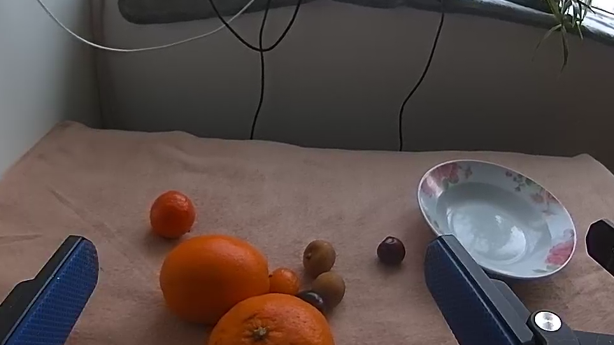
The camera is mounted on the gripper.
Compared to 4 inches, is the small orange fruit at column 171, row 214 wider?
=> No
What's the distance to the white floral plate from the camera position in inches? No need to be exact. Don't use digits.
=> Thirteen inches
For this image, determine the depth of the small orange fruit at column 171, row 214. Give it in inches. No need to be exact. Don't use digits.
=> Thirteen inches
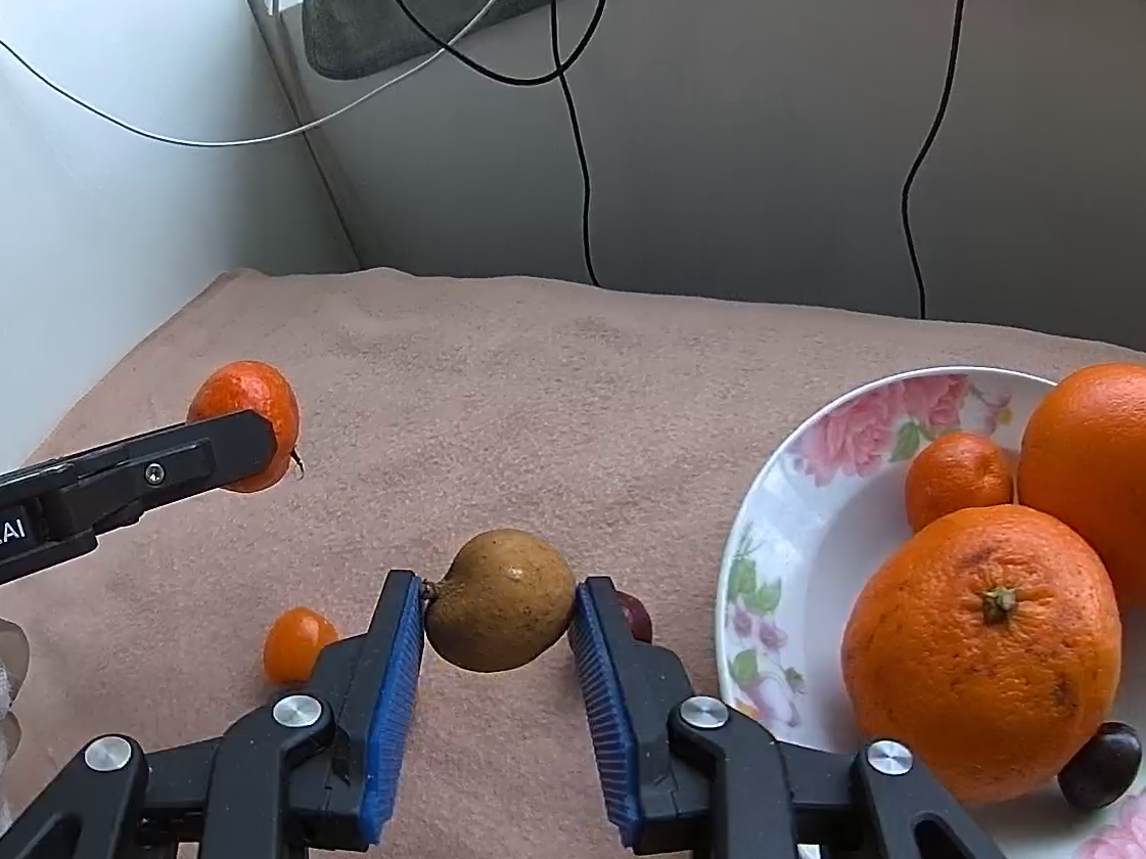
Compared to 2 inches, is the brown fruit at column 501, row 606 wider?
=> No
What's the distance to the brown fruit at column 501, row 606 from the camera position in inches? No need to be exact. Don't use digits.
=> Five inches
For this image, determine the depth of the flowered plate. Give it in inches. No need to be exact. Don't use digits.
=> Seven inches
